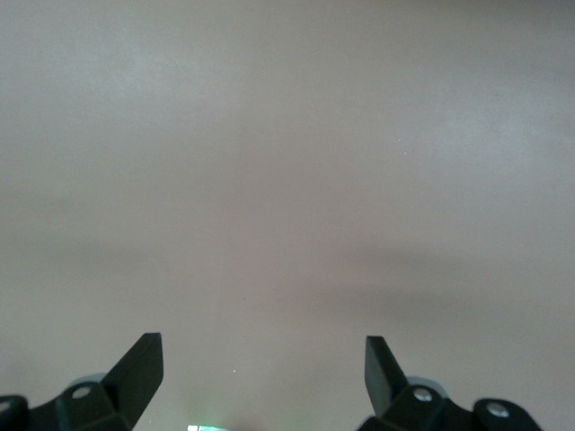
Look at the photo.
[request] Estimate the distance from the camera to the spot at pixel [411, 91]. Use inches. Reply in plain English.
[reply] The distance between the lens and the spot at pixel [411, 91] is 20.9 inches.
[request] Quick one: depth of the spot at pixel [165, 348] in inches? Reply in plain English.
[reply] Judging by eye, the spot at pixel [165, 348] is 24.0 inches from the camera.
[request] Guess how far the spot at pixel [245, 322] is from the lens. Use inches. Reply in plain English.
[reply] The depth of the spot at pixel [245, 322] is 23.6 inches.
[request] How far are the spot at pixel [165, 348] and the spot at pixel [278, 323] from each other in inches? Reply in plain English.
[reply] A string stretched from the spot at pixel [165, 348] to the spot at pixel [278, 323] would measure 8.0 inches.
[request] How far into the scene is the spot at pixel [176, 271], counting from the camera in inches? Reply in plain English.
[reply] The photo places the spot at pixel [176, 271] at a depth of 22.9 inches.
[request] camera to the spot at pixel [220, 134] distance pls
Use inches. Reply in plain English.
[reply] The spot at pixel [220, 134] is at a depth of 21.3 inches.
[request] How far back from the lens is the spot at pixel [248, 330] in inches? Reply in plain English.
[reply] The camera's distance to the spot at pixel [248, 330] comes out to 23.7 inches.
